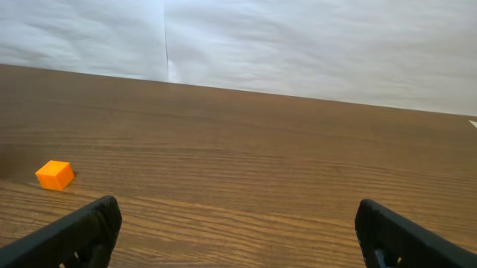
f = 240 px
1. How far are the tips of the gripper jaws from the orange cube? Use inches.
Around 12.0 in
